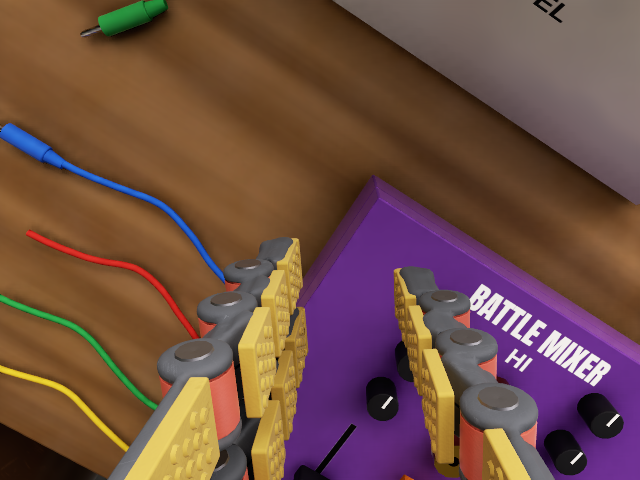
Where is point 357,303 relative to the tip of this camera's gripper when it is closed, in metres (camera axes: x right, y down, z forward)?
(0.008, 0.005, 0.077)

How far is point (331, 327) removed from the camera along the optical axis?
0.813 ft

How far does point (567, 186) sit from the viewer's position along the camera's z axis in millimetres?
292

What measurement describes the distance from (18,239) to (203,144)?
0.436ft

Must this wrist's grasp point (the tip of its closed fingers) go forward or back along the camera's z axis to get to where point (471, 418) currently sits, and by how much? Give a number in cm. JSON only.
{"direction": "back", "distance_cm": 6.6}

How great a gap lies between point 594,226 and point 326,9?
0.19m

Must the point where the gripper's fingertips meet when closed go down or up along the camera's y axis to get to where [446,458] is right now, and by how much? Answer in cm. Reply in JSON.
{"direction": "down", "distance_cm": 2.2}

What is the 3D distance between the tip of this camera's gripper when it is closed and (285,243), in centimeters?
3.2

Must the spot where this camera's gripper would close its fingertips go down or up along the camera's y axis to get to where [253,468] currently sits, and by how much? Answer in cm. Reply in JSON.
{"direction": "down", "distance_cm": 2.6}

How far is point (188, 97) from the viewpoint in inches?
11.39

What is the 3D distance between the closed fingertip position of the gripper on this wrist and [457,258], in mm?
88

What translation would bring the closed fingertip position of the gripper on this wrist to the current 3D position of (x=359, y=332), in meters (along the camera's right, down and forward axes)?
(0.010, 0.019, 0.081)

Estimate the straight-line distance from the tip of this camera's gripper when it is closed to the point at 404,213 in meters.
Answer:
0.08

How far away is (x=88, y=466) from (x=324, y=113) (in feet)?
0.96

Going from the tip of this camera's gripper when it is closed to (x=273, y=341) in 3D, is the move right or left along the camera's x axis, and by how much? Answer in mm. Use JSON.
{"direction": "left", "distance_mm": 21}

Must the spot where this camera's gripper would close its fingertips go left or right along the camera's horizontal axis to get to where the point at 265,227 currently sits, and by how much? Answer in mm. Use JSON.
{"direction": "left", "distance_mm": 42}

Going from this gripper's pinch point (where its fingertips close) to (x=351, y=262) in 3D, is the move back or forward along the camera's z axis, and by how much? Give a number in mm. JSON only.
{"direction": "forward", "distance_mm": 71}

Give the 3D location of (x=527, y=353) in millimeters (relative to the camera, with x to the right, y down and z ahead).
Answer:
(99, 54, 246)

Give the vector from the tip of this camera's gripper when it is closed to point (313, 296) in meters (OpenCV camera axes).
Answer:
(-0.012, 0.001, 0.077)

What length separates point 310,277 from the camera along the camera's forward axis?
283 mm
